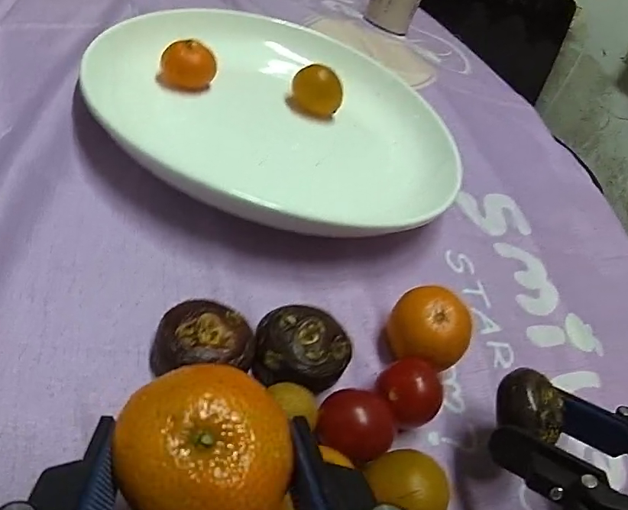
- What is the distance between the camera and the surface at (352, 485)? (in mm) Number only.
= 84
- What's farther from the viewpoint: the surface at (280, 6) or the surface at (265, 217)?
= surface at (280, 6)
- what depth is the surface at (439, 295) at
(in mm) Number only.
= 210
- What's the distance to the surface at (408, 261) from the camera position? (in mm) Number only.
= 274
